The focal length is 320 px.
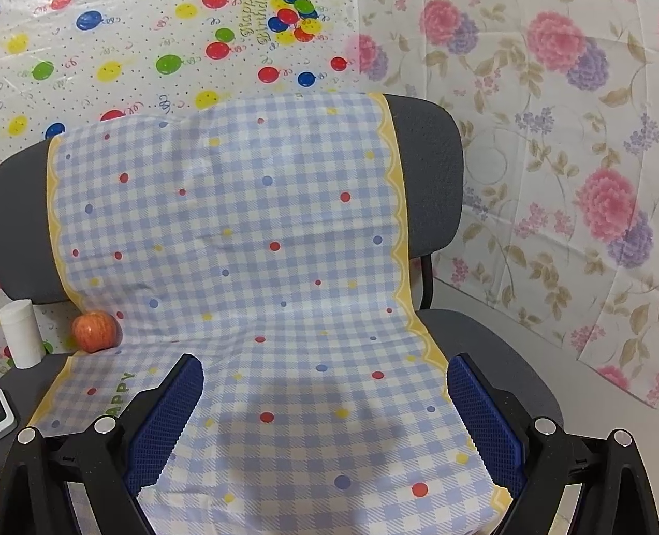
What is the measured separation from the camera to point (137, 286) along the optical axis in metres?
0.43

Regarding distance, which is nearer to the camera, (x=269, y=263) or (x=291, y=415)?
(x=291, y=415)

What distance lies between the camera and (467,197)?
58.5 cm

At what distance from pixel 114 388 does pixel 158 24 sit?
25.69 inches

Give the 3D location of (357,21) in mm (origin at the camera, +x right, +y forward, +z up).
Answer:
(75, 646, 636)

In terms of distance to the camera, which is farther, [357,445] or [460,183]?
[460,183]

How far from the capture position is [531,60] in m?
0.37

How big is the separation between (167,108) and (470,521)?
0.78 metres

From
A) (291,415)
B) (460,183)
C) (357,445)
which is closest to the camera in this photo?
(357,445)

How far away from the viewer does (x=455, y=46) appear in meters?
0.48

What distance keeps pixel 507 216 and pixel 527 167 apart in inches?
4.01

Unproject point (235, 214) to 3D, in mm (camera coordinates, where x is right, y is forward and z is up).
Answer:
(-137, 448, 77)

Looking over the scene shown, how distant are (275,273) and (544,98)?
0.54 metres

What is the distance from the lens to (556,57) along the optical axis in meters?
0.33

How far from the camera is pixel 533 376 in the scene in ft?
1.12

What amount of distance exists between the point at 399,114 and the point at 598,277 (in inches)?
16.71

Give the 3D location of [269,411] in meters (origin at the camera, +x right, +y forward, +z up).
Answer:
(-0.066, 0.324, -0.159)

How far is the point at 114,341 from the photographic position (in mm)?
438

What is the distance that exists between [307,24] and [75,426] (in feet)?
2.88

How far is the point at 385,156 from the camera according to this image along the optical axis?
470 millimetres

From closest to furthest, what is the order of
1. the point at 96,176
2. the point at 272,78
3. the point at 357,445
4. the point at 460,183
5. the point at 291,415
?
the point at 357,445
the point at 291,415
the point at 96,176
the point at 460,183
the point at 272,78

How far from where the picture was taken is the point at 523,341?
1.773 feet

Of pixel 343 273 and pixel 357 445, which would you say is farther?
pixel 343 273
